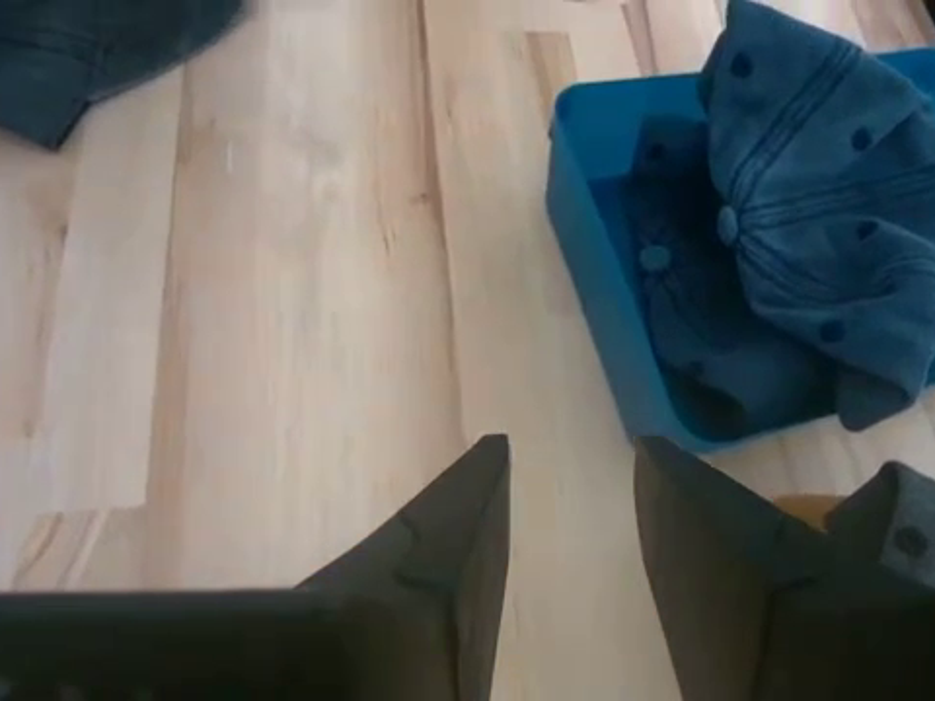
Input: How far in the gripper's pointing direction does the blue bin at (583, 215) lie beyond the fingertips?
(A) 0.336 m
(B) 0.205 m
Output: B
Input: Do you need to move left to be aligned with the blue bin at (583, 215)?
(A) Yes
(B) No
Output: B
